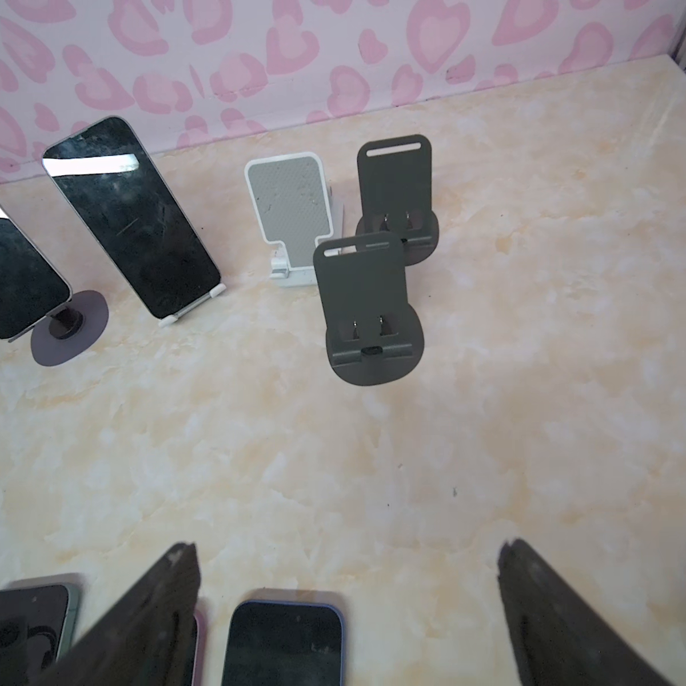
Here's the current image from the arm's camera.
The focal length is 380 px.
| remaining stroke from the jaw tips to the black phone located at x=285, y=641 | 7 cm |
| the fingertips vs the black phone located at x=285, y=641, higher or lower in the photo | higher |
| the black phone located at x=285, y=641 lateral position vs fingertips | left: 4 cm |
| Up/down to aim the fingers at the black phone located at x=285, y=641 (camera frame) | down |
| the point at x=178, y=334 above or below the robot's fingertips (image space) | above |
